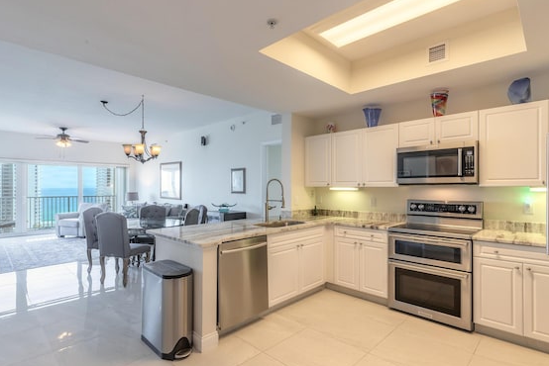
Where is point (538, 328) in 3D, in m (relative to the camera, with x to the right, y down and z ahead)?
(2.19, 1.22, 2.45)

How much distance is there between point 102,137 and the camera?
8.37m

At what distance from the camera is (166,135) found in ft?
26.9

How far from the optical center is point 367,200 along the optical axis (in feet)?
13.4

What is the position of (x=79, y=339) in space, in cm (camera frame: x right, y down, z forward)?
(-175, 141, 252)

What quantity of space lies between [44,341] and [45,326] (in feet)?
1.07

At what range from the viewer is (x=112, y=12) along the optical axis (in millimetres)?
1780

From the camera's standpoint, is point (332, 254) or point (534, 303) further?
point (332, 254)

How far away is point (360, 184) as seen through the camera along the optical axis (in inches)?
149

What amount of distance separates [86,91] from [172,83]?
2.29m

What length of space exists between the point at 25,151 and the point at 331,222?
28.2ft

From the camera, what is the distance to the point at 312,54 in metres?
2.86

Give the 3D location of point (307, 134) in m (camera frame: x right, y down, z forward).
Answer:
(0.51, -0.76, 4.50)

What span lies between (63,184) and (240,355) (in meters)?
8.78

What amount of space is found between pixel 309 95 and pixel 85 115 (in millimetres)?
4841

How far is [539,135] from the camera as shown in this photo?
2.64 metres

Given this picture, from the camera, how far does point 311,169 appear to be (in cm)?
431

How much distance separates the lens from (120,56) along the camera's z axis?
2370mm

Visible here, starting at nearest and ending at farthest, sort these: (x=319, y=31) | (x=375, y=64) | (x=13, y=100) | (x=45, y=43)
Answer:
(x=45, y=43) < (x=319, y=31) < (x=375, y=64) < (x=13, y=100)

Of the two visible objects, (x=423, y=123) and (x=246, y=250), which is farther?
(x=423, y=123)

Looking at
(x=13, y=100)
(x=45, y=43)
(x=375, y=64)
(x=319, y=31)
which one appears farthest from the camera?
(x=13, y=100)

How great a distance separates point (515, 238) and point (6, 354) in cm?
442
